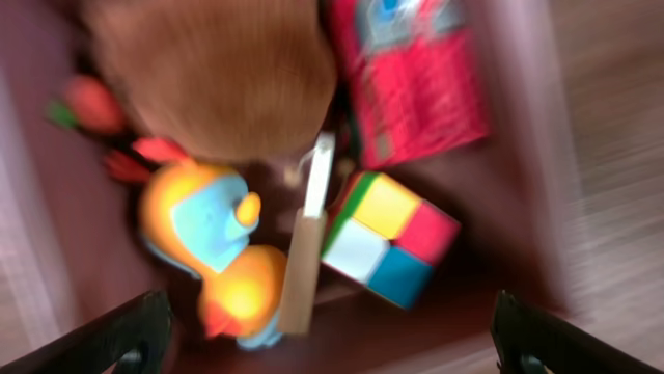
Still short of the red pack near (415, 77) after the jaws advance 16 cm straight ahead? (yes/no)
no
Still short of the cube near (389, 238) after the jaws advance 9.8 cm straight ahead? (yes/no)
no
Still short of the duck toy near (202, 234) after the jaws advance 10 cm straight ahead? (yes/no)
no
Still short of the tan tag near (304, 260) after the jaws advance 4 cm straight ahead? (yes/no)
yes
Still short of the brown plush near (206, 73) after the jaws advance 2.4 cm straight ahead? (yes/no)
yes
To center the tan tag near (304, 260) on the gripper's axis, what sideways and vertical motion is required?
left: 12 mm / down: 28 mm
